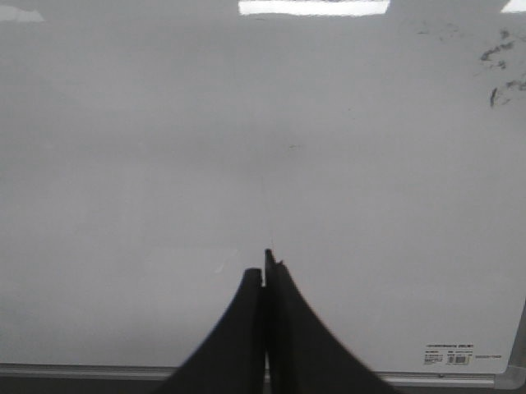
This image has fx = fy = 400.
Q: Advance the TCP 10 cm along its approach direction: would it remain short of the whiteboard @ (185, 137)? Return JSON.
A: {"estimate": true}
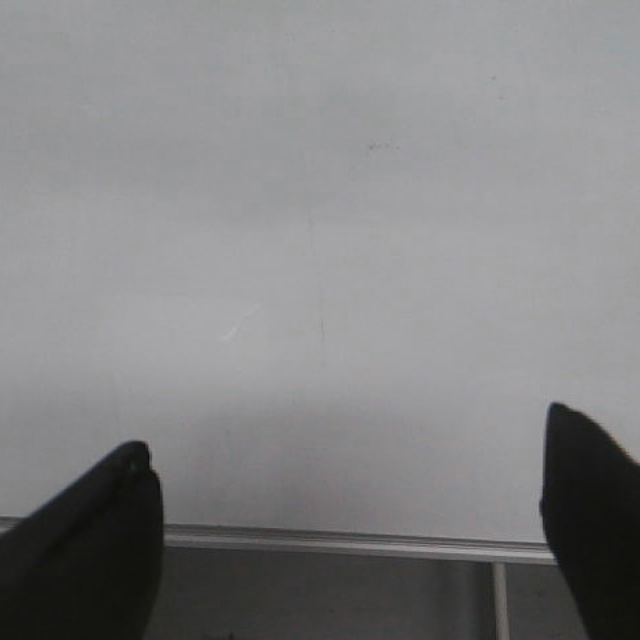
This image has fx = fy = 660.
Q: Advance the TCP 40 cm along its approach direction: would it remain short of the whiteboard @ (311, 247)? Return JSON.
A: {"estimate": false}
